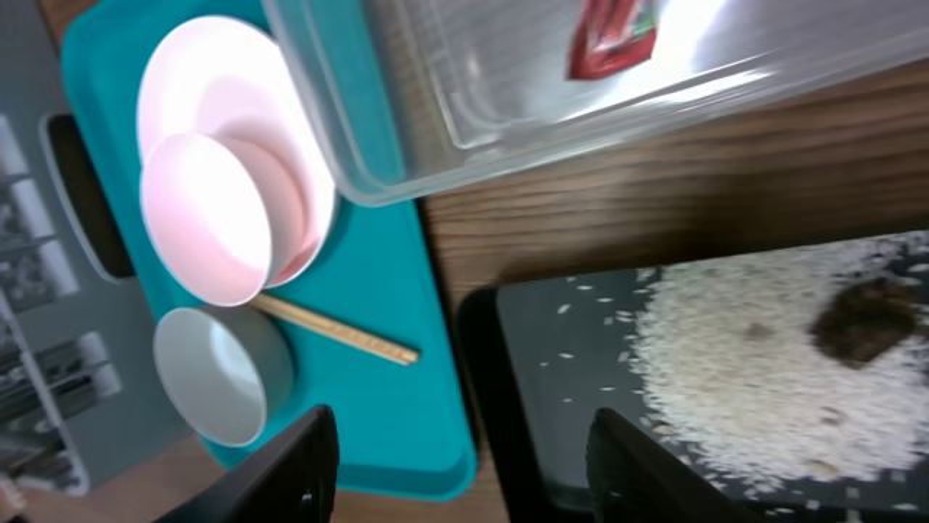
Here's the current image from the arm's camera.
gripper close to the pink bowl located at 224,211: should it move right or left to line up? -> left
In the image, does the gripper appear to the left of the round plate located at 218,92? -> no
Assuming the round plate located at 218,92 stays put, should the pink bowl located at 224,211 be carried down or up in the picture to reach it? -> up
Is it true that advancing the gripper 100 mm would make its fingertips undershoot the round plate located at 218,92? -> yes
